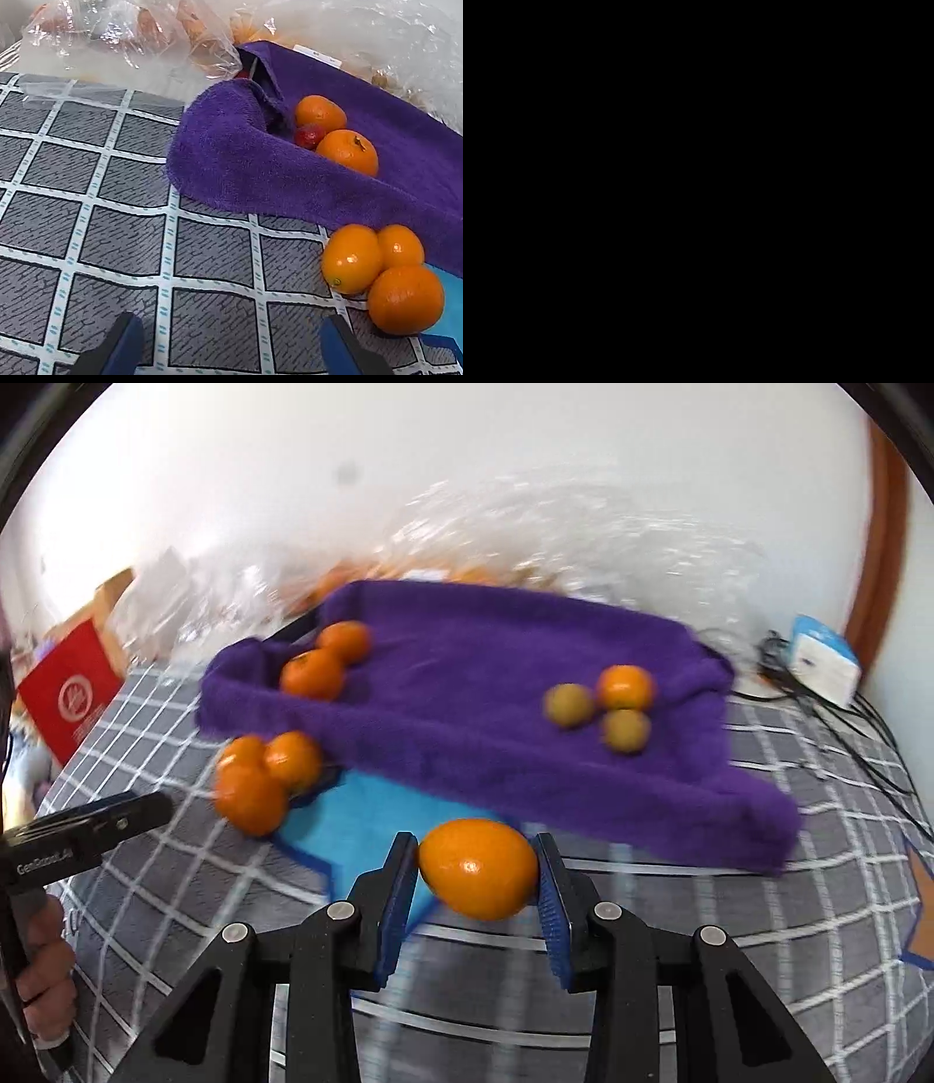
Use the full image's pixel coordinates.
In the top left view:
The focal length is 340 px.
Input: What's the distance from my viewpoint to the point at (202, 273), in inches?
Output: ~5.5 in
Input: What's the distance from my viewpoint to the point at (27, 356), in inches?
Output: ~3.5 in
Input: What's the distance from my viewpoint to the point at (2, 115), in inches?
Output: ~6.7 in
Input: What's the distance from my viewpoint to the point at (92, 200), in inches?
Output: ~6.0 in
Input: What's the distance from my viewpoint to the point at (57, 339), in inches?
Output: ~3.9 in
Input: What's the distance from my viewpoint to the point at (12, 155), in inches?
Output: ~6.1 in
